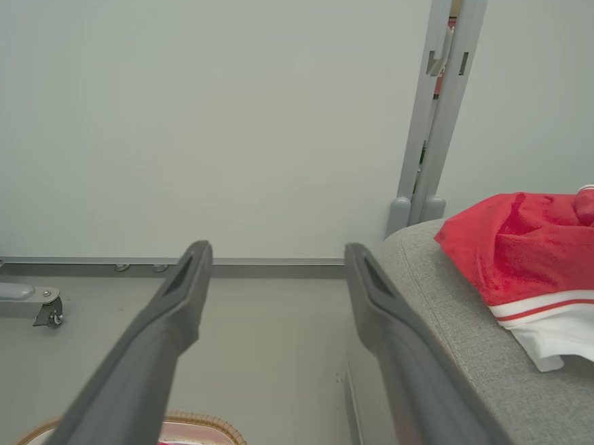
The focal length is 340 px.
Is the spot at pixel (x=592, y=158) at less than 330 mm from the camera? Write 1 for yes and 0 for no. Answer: 0
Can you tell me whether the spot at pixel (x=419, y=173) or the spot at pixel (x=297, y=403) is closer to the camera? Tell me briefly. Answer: The spot at pixel (x=297, y=403), it seems.
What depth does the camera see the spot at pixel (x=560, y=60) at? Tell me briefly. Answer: I'd estimate 594 mm.
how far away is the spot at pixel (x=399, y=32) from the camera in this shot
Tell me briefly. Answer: Its depth is about 576 mm.
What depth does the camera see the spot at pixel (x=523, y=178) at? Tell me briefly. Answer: About 700 mm.
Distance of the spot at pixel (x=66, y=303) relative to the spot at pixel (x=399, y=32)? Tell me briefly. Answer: About 927 mm.
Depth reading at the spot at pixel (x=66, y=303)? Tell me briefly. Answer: Depth: 769 mm.
